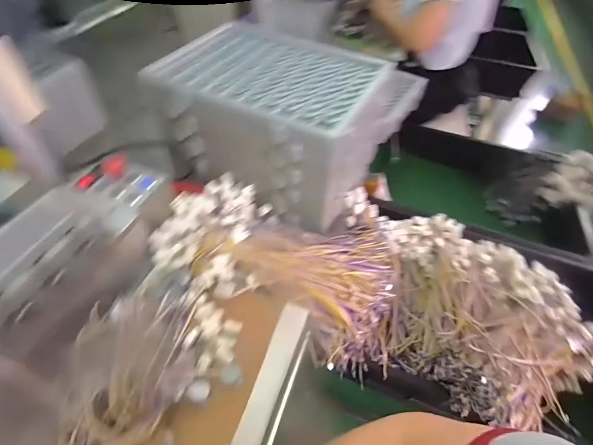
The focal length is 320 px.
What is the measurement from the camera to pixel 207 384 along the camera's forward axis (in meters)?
0.421

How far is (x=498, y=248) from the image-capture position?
77.4cm

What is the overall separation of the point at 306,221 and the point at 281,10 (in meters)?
0.843

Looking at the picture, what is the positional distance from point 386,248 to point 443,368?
0.240 meters

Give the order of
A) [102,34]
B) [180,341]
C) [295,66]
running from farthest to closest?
[102,34] → [295,66] → [180,341]

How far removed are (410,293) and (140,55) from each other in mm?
1735

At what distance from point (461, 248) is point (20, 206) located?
832 millimetres

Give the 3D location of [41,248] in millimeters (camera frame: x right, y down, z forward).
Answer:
(-281, 29, 350)

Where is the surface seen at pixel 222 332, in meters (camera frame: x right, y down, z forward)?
(-0.107, 0.158, 0.459)

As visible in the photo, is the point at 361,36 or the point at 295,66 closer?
the point at 295,66

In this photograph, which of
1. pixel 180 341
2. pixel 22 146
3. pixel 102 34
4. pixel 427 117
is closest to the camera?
pixel 180 341

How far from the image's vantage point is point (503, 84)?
1.733m

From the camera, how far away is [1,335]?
31.0cm

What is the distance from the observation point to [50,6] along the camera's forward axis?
5.521ft

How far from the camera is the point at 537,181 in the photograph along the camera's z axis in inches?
39.56

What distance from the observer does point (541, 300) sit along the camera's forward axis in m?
0.675

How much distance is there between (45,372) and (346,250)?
459mm

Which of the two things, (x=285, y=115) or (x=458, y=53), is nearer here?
(x=285, y=115)

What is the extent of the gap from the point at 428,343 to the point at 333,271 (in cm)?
25.0

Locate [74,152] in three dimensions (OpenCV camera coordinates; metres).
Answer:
(-0.527, -0.165, 0.756)

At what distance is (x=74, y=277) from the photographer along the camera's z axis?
381 millimetres

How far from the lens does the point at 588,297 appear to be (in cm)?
75.2

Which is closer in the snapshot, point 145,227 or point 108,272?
point 108,272
